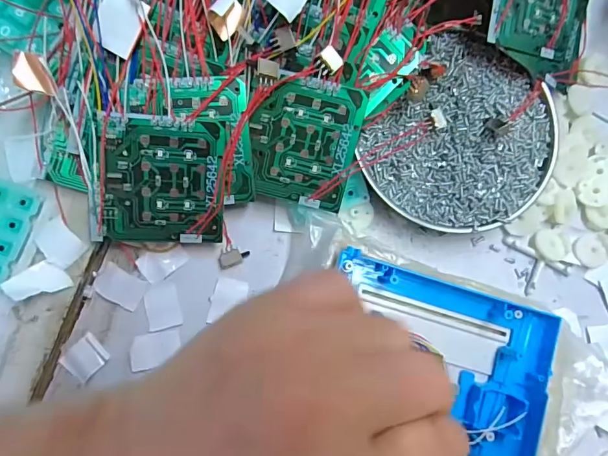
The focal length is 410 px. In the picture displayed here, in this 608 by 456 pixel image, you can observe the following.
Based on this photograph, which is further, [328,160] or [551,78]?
[551,78]

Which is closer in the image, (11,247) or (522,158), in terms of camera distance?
(11,247)

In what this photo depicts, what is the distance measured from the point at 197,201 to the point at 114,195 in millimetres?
45

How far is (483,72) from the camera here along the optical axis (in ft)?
0.876

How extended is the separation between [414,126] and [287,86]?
9.0 cm

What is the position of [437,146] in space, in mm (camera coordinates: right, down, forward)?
(88, -53, 266)

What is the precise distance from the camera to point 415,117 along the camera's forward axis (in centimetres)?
26.7

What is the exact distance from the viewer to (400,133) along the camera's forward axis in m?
0.265

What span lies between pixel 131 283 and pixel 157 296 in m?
0.018

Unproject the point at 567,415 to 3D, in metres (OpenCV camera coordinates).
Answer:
(0.166, 0.118, 0.256)

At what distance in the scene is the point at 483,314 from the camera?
0.783ft

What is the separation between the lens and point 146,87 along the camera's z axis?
0.222m

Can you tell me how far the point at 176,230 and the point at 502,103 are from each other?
22.0cm

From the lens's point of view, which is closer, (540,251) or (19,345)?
(19,345)

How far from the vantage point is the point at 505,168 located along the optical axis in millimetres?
255

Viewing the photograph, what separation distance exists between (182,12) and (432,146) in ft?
0.552

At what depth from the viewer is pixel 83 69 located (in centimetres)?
21.3

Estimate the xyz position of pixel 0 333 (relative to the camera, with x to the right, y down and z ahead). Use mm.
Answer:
(-172, 60, 230)

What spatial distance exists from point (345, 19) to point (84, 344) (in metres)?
0.242

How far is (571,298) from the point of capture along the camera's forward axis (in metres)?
0.280

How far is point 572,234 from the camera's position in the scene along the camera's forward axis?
0.926 feet
